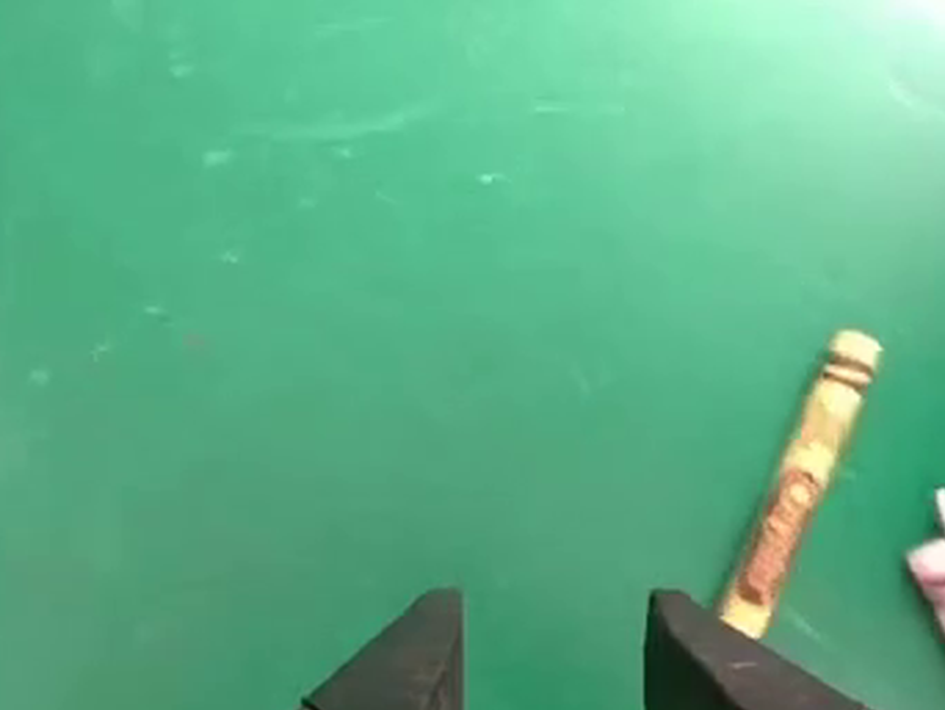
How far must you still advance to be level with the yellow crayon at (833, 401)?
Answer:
8.2 cm
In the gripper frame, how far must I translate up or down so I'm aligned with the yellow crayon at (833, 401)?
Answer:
up 0.9 cm
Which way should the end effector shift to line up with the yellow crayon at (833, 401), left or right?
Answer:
right
